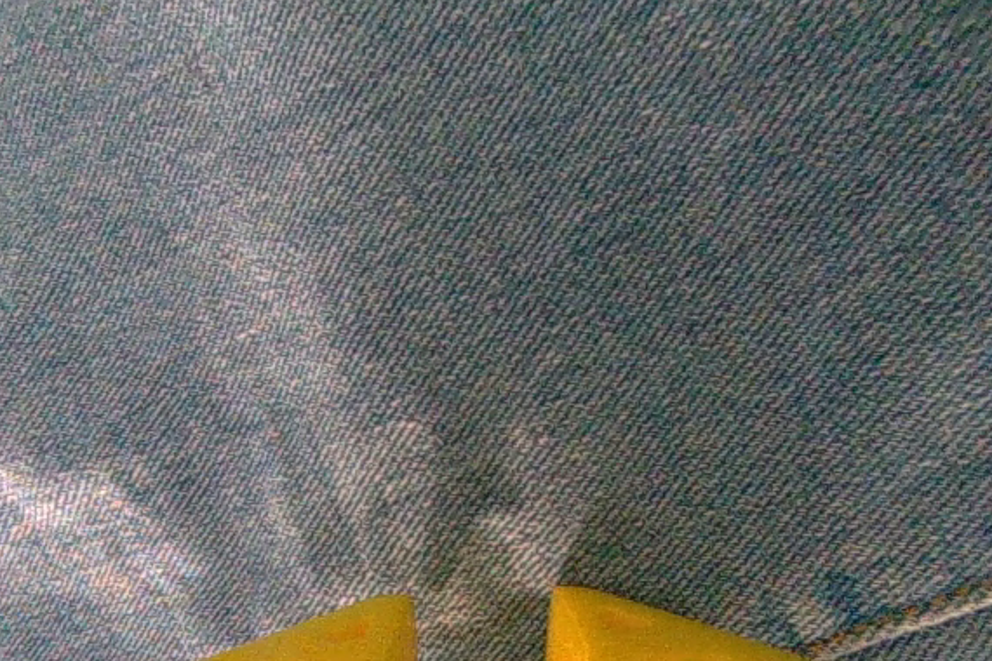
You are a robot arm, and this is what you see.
How do I get my jaws over to the denim at (460, 279)? Need all three directions.
4 mm to the left, then 43 mm up, then 18 mm forward
